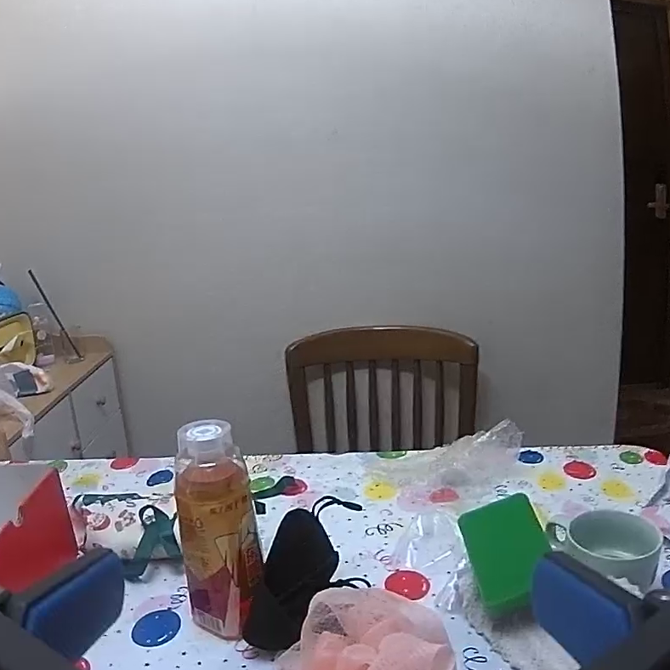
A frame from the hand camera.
* **width of the green block at 504,535:** 6.5 cm.
* **distance camera to the green block at 504,535:** 51.3 cm.
